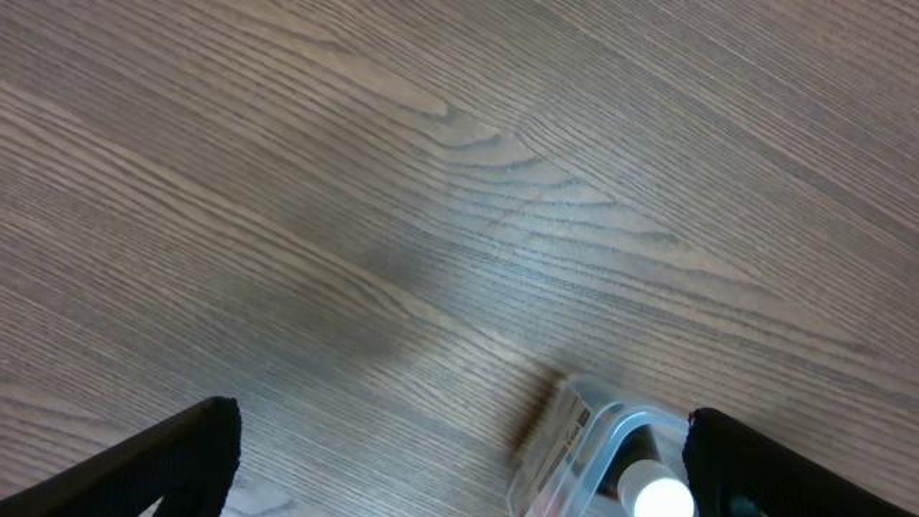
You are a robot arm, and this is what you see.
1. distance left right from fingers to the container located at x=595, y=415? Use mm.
Right: 74 mm.
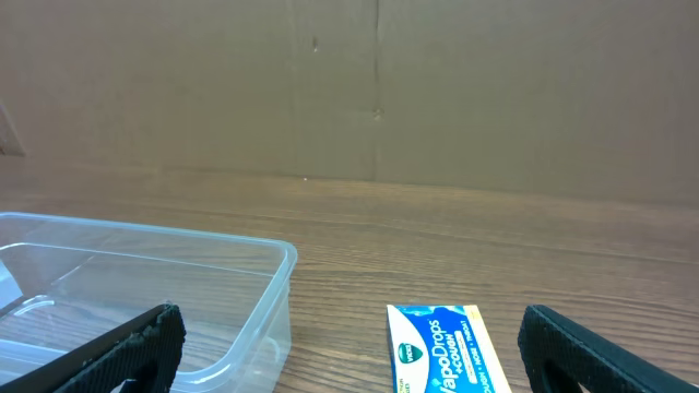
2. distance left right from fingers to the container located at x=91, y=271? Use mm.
Left: 262 mm.
